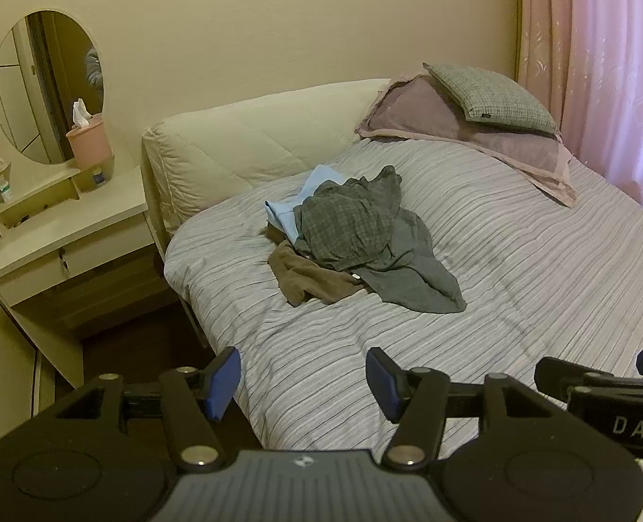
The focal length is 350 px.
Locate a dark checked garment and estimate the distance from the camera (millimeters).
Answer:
(348,223), 727 millimeters

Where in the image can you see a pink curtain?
(617,76)

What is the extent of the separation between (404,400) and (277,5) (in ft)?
4.18

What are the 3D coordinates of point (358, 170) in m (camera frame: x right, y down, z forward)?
(0.116, -0.280, 1.045)

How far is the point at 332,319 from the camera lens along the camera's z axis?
2.032 feet

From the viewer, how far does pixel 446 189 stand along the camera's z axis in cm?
81.4

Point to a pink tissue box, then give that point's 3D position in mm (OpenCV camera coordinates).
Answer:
(88, 142), at (-692, -360, 824)

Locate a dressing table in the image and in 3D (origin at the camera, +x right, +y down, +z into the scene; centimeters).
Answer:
(59, 232), at (-73.9, -8.5, 77.9)

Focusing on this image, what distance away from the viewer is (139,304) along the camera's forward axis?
1332 mm

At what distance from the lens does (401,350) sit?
1.834 ft

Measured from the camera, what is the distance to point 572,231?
80.2cm

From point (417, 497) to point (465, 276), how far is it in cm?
70.5

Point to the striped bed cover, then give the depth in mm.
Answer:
[523, 270], 676 mm

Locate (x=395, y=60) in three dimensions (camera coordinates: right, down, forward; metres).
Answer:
(0.328, -0.861, 1.290)

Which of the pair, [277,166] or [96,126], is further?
[277,166]

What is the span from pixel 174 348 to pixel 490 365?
117.0 centimetres

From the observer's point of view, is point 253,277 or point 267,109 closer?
point 253,277

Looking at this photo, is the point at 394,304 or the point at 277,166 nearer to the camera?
the point at 394,304

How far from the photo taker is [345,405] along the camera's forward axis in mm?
479

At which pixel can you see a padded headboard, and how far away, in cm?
[253, 142], 104.3 cm

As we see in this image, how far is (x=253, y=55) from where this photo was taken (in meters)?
1.01

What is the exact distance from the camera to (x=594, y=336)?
53.9 centimetres

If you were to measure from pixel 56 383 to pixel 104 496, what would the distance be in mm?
1590
